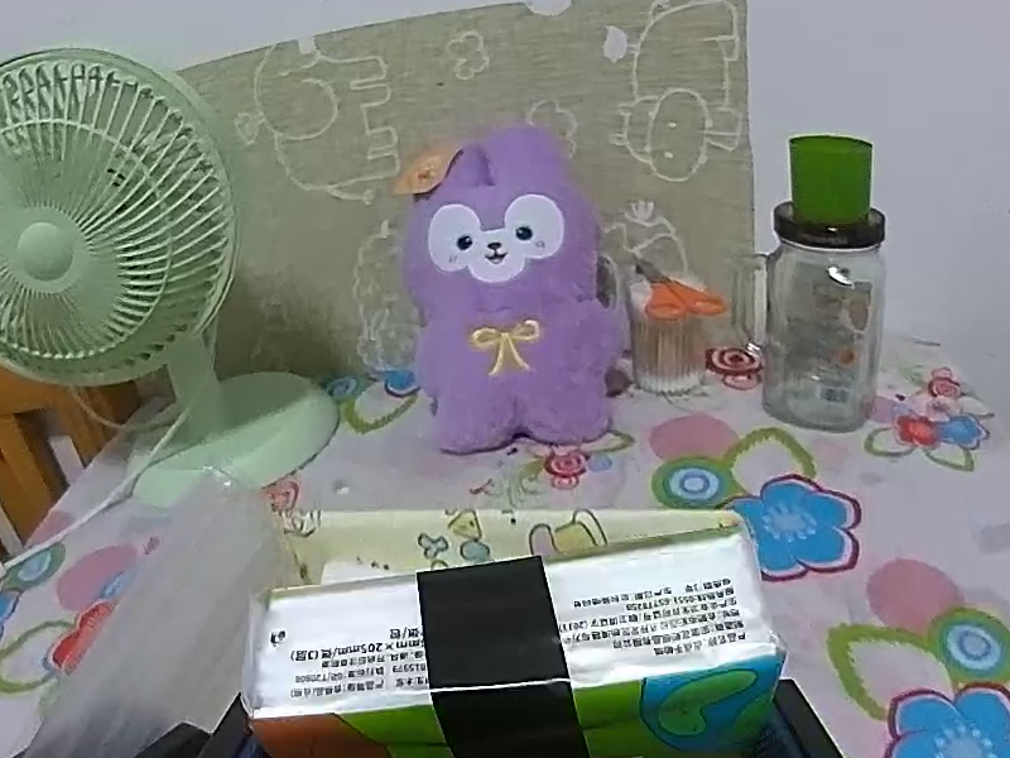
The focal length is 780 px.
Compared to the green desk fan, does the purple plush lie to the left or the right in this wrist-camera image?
right
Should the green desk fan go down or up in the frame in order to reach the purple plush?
down
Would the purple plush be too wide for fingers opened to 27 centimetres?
No
